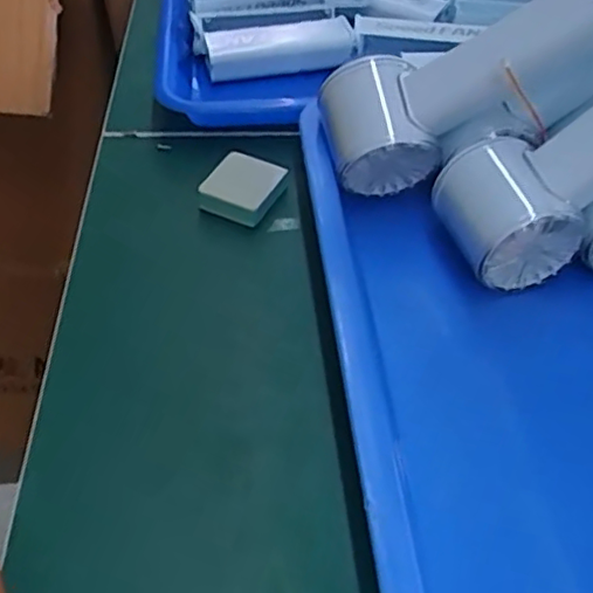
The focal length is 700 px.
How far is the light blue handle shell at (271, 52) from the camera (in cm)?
47.4
